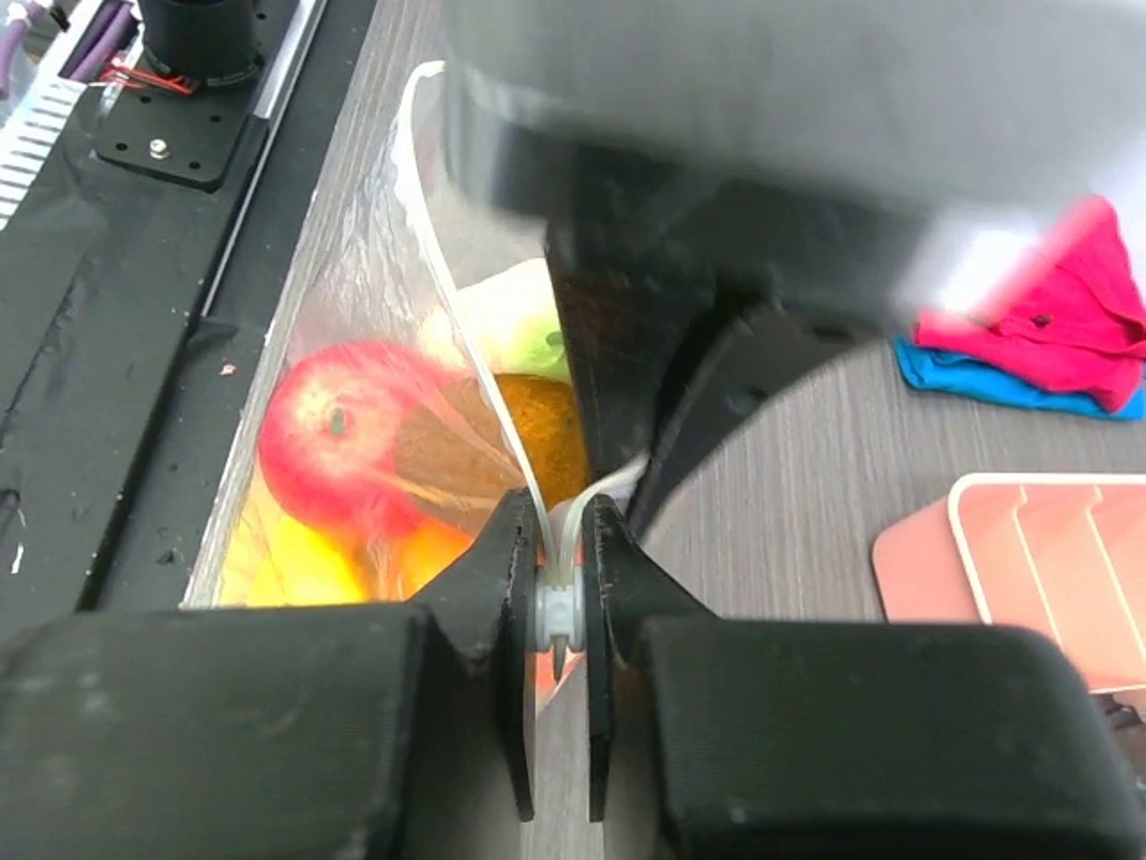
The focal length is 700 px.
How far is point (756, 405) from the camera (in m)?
0.131
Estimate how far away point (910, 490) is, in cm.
47.8
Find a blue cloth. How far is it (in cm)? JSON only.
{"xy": [928, 368], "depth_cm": 49.9}
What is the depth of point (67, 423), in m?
0.344
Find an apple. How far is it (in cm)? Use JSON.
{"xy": [341, 407], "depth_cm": 23.5}
